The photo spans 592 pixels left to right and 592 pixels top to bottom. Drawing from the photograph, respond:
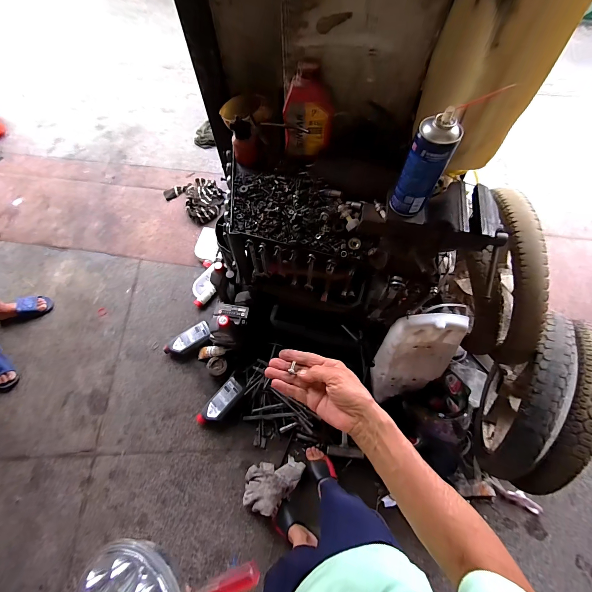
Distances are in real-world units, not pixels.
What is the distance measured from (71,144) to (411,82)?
2.520 m

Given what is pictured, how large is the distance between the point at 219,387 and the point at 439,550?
1071mm

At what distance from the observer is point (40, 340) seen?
4.348 feet

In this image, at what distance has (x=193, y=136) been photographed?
200.1 centimetres

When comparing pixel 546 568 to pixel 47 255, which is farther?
pixel 47 255

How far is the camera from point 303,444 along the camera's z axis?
1.198 meters

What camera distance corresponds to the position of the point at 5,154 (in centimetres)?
193.3

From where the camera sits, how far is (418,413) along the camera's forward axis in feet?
3.710

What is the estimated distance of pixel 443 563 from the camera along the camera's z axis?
319mm

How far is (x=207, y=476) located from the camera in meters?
1.162

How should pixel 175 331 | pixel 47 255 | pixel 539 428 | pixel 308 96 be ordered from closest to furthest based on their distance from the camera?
1. pixel 308 96
2. pixel 539 428
3. pixel 175 331
4. pixel 47 255

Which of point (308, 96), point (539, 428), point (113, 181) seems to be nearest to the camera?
point (308, 96)

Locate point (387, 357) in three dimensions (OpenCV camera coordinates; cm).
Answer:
(29.4, 19.8, 94.6)

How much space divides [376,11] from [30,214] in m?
2.045

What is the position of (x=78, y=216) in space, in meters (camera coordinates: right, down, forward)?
(-1.309, -0.474, 1.693)

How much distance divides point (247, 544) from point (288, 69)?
4.924ft

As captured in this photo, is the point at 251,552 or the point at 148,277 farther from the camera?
the point at 148,277

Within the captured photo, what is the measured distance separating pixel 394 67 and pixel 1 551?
1964mm

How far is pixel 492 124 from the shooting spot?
54.7 cm

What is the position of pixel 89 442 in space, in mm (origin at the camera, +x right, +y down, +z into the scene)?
(-861, 610, 1178)

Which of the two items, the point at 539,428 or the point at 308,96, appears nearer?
the point at 308,96

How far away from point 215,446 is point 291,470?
0.327m

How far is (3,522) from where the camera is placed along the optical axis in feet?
3.422
